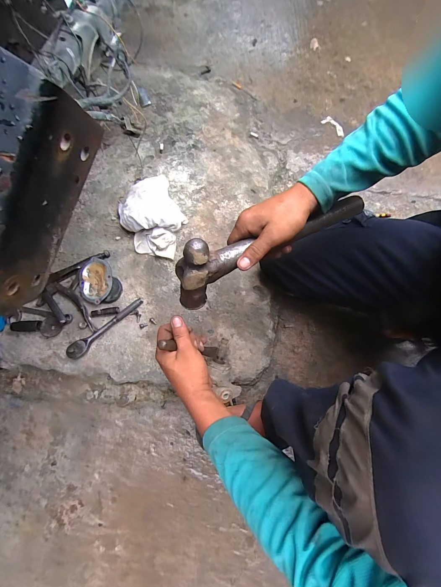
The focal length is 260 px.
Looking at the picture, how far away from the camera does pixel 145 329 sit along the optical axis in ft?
1.983

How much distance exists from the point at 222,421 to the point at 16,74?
360 millimetres

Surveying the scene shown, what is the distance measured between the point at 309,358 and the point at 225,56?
42.04 inches

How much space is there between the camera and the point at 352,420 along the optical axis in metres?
0.176

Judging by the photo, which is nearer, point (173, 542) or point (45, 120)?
point (45, 120)

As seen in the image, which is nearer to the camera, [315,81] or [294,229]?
[294,229]

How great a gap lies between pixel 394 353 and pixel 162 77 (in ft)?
3.489

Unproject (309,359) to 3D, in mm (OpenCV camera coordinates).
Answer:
(215, 158, 627)

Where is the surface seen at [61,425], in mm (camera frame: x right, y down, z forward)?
(-358, 298, 585)

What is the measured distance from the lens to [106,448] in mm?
568

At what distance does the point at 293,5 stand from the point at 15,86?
1.459m

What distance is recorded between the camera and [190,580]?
0.509m

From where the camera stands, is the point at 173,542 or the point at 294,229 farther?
the point at 173,542

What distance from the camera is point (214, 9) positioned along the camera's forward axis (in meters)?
0.977

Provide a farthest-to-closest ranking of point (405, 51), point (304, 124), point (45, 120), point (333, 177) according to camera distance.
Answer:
point (405, 51) > point (304, 124) > point (333, 177) > point (45, 120)

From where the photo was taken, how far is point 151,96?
79.2cm

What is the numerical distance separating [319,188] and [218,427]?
32.8cm

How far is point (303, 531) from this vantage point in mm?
242

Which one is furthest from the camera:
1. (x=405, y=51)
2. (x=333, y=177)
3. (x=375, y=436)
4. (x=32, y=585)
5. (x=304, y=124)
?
(x=405, y=51)

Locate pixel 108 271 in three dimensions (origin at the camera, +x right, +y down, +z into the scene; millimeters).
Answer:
(-268, -52, 623)

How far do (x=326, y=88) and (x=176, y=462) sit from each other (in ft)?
3.950

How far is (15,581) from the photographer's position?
508 millimetres

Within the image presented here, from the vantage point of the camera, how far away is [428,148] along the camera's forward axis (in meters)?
0.331
